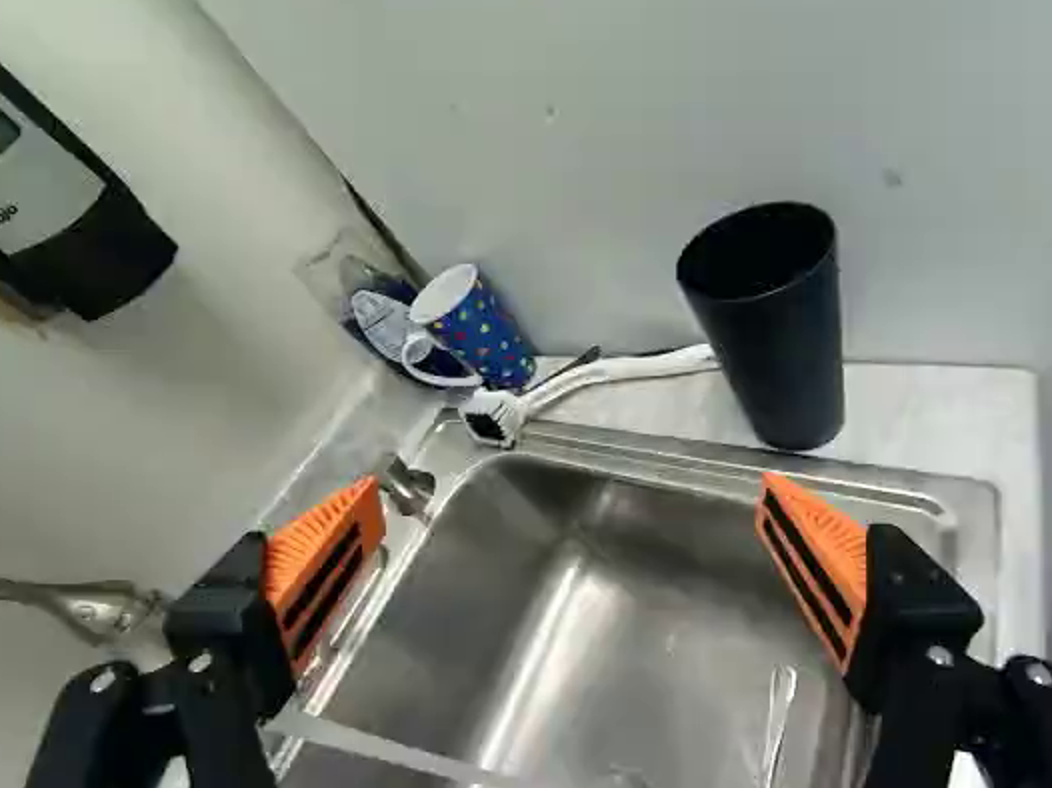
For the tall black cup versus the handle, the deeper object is the handle.
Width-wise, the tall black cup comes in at 8.0 cm.
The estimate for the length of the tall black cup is 17.6 cm.
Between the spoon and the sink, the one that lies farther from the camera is the sink.
